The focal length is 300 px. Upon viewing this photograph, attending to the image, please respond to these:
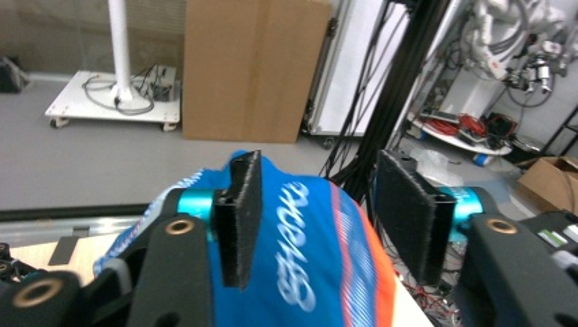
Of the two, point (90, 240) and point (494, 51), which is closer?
point (90, 240)

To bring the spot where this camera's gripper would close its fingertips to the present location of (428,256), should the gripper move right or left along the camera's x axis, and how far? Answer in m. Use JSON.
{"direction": "right", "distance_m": 0.028}

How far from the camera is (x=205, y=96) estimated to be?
1.69m

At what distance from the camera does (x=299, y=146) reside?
6.619 feet

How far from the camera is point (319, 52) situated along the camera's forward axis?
5.693 ft

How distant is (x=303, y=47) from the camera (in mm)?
1682

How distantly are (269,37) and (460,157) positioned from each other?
1.92 meters

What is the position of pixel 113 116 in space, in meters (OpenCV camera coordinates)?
(-0.995, -0.265, 1.674)

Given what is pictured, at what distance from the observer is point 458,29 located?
7.830ft

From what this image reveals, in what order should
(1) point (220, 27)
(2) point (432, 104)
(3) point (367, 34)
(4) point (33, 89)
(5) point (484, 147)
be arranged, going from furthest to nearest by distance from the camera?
1. (2) point (432, 104)
2. (5) point (484, 147)
3. (4) point (33, 89)
4. (3) point (367, 34)
5. (1) point (220, 27)

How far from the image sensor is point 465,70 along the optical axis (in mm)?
2546

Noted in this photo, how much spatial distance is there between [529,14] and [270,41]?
6.845 feet

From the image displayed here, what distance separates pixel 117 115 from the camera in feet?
5.55

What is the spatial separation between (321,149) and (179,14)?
131.6 centimetres

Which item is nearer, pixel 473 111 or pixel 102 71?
pixel 102 71

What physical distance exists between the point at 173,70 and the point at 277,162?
1.05 meters

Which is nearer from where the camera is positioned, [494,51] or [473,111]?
[494,51]

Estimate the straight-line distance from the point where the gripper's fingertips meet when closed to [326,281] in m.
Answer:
0.04

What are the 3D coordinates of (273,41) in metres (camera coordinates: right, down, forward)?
(-0.086, -0.666, 1.619)

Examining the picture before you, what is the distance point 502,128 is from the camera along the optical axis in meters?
2.69

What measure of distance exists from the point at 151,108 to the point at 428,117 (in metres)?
2.26

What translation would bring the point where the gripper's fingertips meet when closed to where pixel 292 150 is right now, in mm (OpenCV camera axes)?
(14, -90, 1855)

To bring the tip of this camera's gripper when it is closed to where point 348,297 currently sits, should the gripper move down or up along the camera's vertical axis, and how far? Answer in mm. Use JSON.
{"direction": "down", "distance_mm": 50}

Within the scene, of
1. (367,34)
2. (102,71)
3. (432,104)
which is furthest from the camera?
(432,104)

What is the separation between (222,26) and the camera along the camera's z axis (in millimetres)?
1511

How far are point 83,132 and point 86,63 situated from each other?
70.8cm

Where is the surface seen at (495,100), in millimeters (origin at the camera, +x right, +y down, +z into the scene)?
(1992, -608, 2837)
